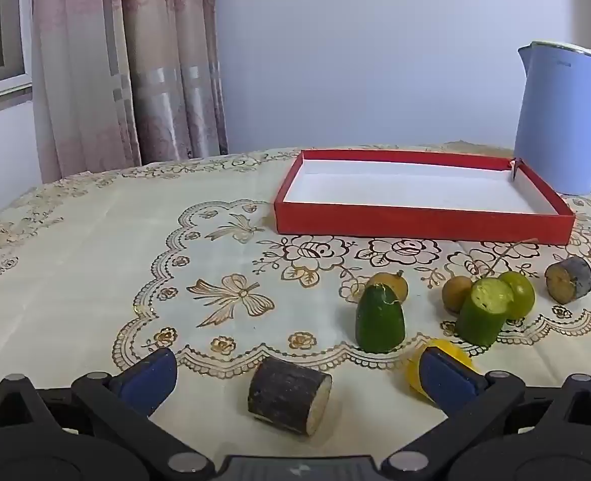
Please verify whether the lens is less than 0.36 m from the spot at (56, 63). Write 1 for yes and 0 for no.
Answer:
0
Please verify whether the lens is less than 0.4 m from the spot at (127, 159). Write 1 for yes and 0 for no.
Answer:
0
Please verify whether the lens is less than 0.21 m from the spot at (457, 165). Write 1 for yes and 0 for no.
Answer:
0
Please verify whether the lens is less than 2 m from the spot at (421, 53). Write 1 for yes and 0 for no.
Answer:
1
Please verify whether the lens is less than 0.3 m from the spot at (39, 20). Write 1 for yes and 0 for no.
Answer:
0
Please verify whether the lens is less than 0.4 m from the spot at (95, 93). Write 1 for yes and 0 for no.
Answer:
0
